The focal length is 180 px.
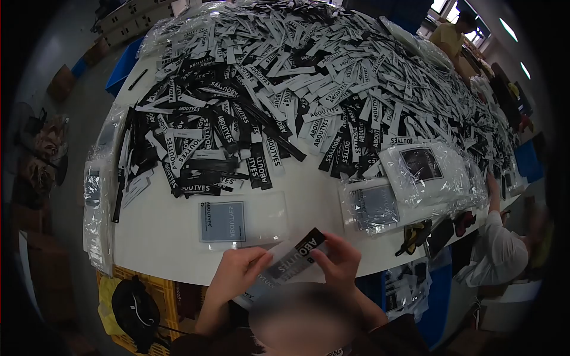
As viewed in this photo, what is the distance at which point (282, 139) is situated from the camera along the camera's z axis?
16.87 inches

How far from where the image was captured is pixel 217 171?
0.383m

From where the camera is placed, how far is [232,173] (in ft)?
1.281

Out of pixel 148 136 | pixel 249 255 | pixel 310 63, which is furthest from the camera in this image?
pixel 310 63

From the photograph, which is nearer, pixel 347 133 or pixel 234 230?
pixel 234 230

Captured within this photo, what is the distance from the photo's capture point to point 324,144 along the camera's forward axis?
1.425 ft

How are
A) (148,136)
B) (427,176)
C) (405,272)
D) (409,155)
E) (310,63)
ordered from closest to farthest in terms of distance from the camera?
(427,176) < (409,155) < (148,136) < (310,63) < (405,272)

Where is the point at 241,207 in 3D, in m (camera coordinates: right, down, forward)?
(-0.086, 0.064, 0.378)

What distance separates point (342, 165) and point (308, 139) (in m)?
0.107

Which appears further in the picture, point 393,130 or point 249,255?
point 393,130

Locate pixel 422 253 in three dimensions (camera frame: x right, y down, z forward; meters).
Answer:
(0.395, 0.215, 0.366)

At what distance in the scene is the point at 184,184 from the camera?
0.373 meters

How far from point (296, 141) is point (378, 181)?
0.707ft

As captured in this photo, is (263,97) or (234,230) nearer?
(234,230)

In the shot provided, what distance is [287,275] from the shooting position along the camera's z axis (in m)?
0.282

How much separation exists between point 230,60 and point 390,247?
655mm

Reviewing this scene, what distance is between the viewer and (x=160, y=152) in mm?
376

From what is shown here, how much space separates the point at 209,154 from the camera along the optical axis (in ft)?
1.280

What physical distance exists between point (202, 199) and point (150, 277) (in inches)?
12.90

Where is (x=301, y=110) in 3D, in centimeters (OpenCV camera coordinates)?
(5.2, -17.6, 45.9)

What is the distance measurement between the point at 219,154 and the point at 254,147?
82mm

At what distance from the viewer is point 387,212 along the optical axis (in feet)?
1.101

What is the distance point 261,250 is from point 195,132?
1.006 ft
